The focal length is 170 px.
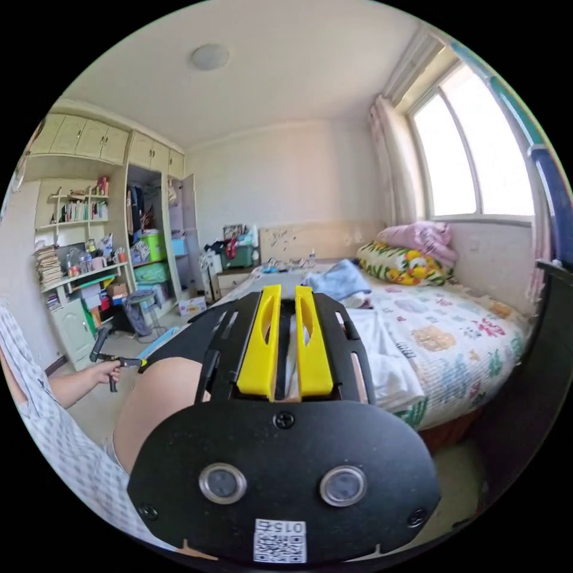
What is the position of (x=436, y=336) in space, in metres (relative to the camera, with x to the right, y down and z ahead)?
(0.858, 0.269, 0.730)

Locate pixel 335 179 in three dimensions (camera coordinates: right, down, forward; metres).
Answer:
(1.116, -2.573, 3.384)

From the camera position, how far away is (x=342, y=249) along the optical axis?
3745mm

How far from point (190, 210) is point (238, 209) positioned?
1377mm

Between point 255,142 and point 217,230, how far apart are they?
248.1cm

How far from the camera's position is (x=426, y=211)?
236.5 centimetres

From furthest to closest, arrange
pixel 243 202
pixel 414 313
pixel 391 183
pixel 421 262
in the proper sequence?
pixel 243 202 > pixel 391 183 > pixel 421 262 > pixel 414 313

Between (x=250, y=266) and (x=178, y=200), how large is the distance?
9.483 ft

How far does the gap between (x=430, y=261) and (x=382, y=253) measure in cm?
68.4

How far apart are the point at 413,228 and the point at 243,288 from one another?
231.9 cm

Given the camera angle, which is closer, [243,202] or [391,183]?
[391,183]

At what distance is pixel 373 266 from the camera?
2.23m

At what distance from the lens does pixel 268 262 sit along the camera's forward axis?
11.281 feet

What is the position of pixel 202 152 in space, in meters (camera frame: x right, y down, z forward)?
(-2.327, -3.728, 3.330)

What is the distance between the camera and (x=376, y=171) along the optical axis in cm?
318.9

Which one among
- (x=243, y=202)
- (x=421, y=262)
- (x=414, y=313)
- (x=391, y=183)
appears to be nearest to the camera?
(x=414, y=313)

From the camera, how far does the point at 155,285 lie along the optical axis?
3133mm

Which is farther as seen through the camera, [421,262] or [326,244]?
[326,244]

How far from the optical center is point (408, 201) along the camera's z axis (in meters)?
2.36

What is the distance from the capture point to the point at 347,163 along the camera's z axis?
3221mm

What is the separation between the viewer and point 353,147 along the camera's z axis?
10.046ft

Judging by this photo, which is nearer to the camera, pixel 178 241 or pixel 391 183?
pixel 391 183

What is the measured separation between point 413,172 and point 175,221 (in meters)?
5.74
